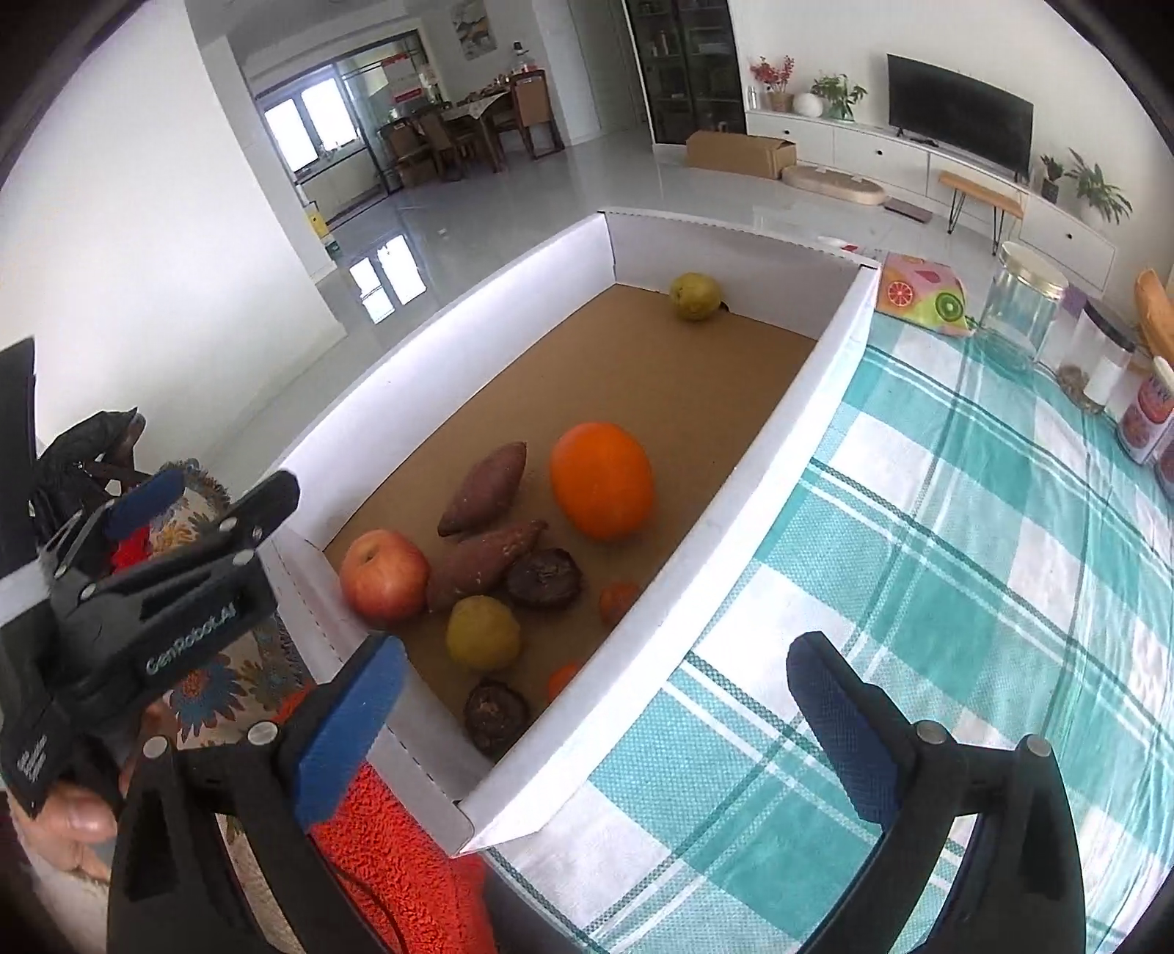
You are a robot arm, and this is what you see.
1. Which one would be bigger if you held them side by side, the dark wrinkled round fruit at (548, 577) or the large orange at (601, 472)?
the large orange
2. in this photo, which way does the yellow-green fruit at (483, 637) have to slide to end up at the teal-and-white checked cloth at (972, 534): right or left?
right
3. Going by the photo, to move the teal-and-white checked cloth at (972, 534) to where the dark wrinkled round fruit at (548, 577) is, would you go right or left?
left
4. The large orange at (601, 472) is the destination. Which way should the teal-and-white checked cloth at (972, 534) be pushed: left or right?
left
